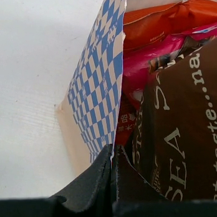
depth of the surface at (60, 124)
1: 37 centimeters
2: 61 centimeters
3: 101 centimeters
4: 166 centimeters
1
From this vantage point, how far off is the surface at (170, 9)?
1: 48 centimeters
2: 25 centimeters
2
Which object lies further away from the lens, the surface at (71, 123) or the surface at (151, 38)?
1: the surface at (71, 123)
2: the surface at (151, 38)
1
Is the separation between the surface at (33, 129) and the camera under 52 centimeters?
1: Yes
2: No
1
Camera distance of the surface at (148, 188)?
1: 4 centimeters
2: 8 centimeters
2
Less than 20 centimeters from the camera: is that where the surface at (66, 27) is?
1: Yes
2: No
2
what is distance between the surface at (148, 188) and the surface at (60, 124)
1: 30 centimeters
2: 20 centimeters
1
